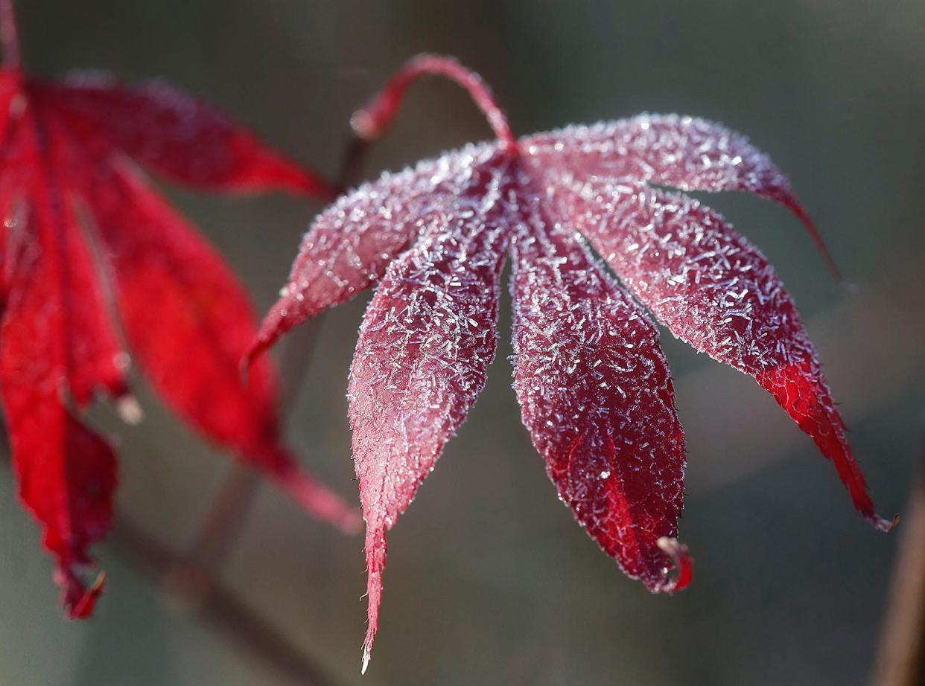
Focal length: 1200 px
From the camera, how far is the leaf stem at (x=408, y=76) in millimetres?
It's roughly 100 mm from the lens.
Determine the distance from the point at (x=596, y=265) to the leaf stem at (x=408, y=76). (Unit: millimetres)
Just about 33 mm.
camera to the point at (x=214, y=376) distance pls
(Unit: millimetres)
I'd estimate 105 mm.
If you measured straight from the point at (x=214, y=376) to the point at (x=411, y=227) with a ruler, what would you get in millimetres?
I'd say 34 mm.
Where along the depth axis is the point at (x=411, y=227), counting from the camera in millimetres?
Roughly 78 mm from the viewpoint.
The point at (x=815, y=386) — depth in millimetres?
The depth is 69 mm.
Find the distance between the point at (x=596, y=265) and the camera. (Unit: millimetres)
Roughly 76 mm from the viewpoint.
